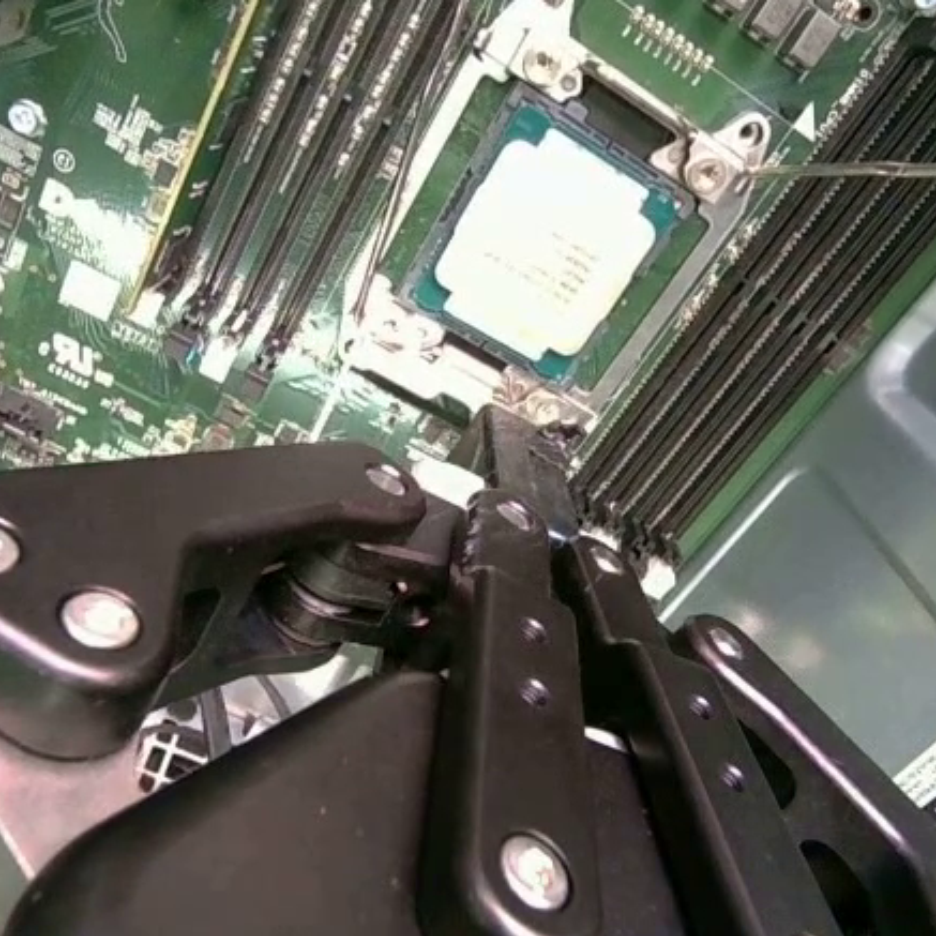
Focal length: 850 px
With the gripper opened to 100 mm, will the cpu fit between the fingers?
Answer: yes
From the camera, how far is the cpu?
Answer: 201 mm
